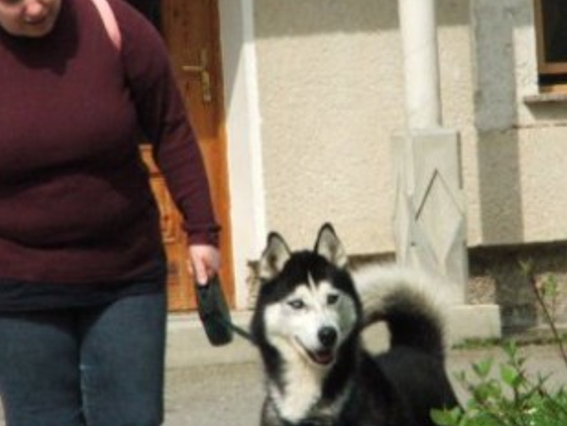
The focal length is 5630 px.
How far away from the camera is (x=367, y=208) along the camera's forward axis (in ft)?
123

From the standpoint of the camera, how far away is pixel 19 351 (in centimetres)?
1470

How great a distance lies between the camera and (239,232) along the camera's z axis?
37565 mm

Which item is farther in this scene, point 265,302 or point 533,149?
point 533,149

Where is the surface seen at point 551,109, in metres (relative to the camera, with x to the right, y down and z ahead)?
(1.79, -0.69, 37.55)

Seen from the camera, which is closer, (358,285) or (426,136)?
(358,285)

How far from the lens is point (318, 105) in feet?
123

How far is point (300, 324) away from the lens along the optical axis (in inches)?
582

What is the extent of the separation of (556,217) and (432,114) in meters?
2.53

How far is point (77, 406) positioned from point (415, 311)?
5.22 feet

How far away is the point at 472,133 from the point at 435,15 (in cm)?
132

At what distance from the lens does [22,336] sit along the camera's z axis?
14.7 meters

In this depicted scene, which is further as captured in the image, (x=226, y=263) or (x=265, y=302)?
(x=226, y=263)

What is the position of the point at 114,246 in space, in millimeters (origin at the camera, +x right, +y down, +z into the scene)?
(-439, 88, 14640)

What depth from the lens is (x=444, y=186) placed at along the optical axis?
35.2 meters

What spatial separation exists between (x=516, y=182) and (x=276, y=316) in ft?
74.2

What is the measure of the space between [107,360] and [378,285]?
159cm

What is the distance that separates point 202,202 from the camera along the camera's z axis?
14814 mm

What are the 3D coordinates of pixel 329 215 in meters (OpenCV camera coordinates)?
(0.30, 0.02, 37.29)

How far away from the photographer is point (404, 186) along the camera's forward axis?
116 ft

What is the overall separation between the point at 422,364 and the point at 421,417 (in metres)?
0.39
